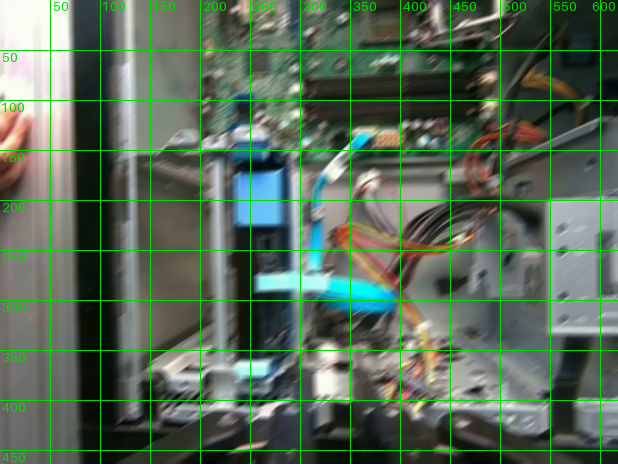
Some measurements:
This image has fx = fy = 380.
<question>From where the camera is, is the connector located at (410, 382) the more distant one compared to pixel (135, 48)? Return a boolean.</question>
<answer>false</answer>
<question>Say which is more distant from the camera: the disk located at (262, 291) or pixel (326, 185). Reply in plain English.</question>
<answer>Pixel (326, 185), by depth.</answer>
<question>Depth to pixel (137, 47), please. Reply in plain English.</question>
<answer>0.240 meters from the camera.</answer>
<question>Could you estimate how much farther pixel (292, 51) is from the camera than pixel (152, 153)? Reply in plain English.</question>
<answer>Depth difference is 0.134 meters.</answer>
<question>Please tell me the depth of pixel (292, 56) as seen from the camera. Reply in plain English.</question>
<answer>Roughly 0.327 meters from the viewpoint.</answer>
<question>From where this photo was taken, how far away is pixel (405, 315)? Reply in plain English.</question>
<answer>0.333 meters, roughly.</answer>
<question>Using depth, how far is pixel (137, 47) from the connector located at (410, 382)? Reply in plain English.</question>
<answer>roughly 0.250 meters</answer>
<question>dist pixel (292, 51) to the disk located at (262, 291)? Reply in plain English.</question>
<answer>Best guess: 0.231 meters.</answer>
